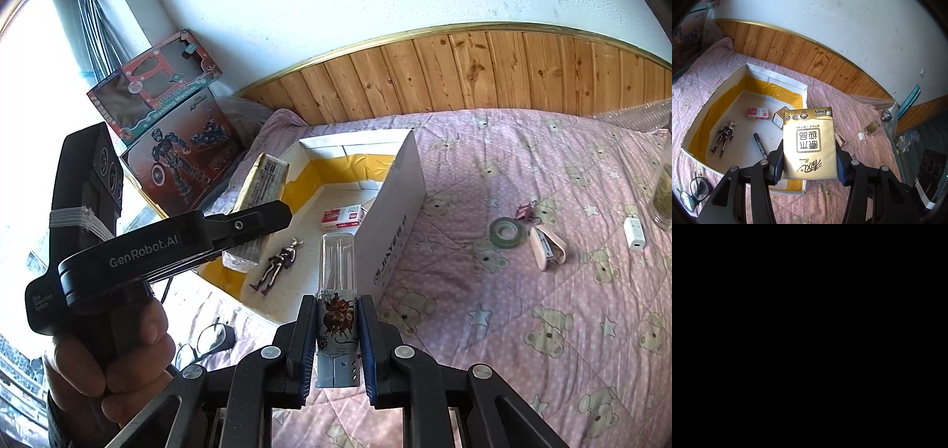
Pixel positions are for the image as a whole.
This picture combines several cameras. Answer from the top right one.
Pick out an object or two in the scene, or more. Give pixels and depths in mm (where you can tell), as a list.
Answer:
- red-and-white small box [758, 113]: 308 mm
- glass jar [873, 128]
- tin [779, 119]: 306 mm
- gold tissue pack [809, 131]: 99 mm
- black pen [760, 144]: 254 mm
- open white box [775, 77]: 310 mm

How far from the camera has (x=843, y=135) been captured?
452 millimetres

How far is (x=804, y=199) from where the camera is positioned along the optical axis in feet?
0.703

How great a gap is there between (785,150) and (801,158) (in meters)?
0.017

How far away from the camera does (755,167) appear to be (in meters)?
0.068

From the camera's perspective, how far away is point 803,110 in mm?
109

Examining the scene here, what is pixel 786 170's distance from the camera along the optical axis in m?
0.088

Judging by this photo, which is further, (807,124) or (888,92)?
(888,92)

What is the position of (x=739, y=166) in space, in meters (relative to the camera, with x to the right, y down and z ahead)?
(-0.168, 0.127, 0.198)

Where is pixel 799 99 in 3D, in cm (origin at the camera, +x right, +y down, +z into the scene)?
(-3.2, -5.2, 36.8)

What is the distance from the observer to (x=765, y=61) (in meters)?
0.559

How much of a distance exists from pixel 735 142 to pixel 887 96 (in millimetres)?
1103

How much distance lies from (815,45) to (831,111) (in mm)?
571

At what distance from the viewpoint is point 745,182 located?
6.2 cm

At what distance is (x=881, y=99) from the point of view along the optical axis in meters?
0.797

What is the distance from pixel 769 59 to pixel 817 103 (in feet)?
1.343

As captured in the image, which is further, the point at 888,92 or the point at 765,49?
the point at 888,92

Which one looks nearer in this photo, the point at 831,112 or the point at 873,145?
the point at 831,112
